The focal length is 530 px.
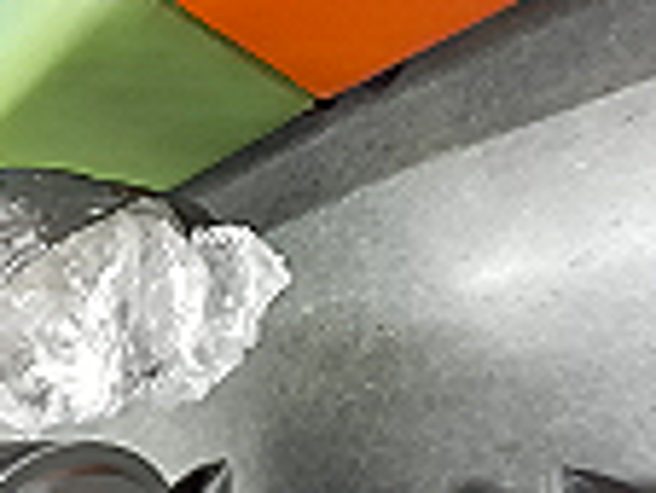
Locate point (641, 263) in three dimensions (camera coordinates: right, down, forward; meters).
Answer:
(0.350, 0.019, 0.588)

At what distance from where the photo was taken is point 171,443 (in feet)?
3.28

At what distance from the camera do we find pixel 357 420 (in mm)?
759

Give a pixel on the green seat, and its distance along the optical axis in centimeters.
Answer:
(113,95), 73.6 centimeters

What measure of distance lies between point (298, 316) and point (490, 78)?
1.546 feet

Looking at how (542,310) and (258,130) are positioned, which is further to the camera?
(258,130)

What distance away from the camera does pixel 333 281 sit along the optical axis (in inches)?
33.17

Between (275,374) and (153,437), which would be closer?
(275,374)

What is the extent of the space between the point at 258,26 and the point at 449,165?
12.85 inches

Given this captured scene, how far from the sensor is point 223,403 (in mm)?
935

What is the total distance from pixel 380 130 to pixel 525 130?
235 mm

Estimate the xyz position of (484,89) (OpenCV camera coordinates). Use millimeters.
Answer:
(225, -226, 751)

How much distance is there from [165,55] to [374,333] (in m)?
0.48

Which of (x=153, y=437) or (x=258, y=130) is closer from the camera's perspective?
(x=258, y=130)

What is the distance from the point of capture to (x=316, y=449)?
791mm

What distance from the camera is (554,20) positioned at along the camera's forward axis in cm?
70.9

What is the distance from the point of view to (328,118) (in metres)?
0.93

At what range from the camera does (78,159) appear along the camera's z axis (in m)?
0.88
